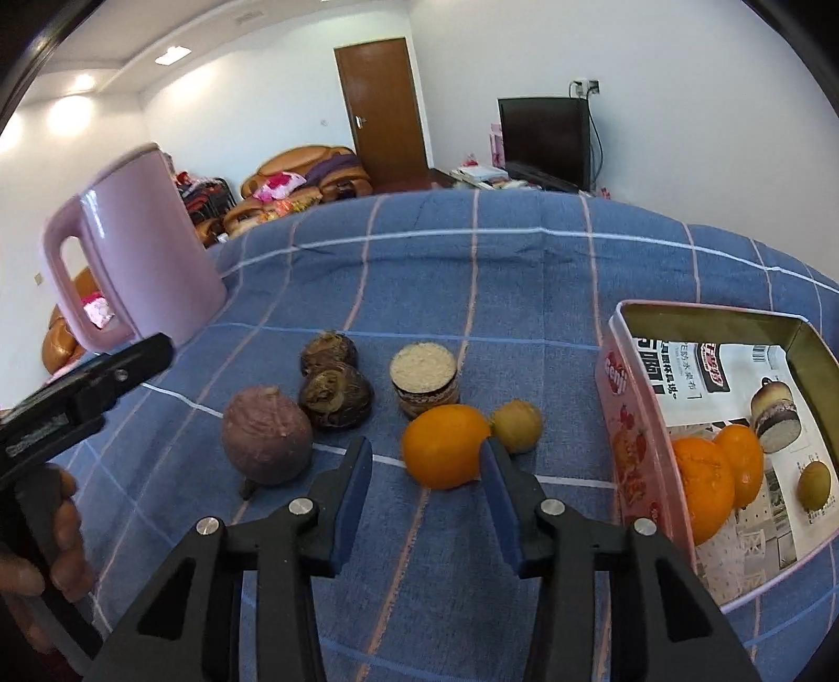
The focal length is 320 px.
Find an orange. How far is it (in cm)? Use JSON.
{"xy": [441, 444], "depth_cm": 12.4}
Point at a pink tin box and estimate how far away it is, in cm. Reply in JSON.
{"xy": [648, 479], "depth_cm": 9.4}
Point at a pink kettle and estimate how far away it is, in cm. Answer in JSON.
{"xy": [152, 270], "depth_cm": 22.3}
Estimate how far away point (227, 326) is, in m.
0.271
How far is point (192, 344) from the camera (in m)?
0.262
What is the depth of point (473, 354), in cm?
19.5
